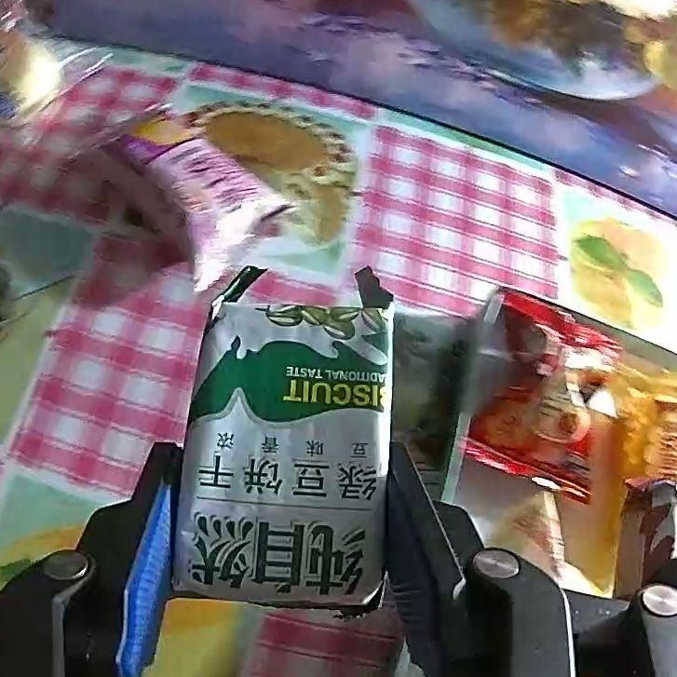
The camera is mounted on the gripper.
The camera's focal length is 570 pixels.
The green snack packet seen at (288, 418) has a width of 39 millimetres.
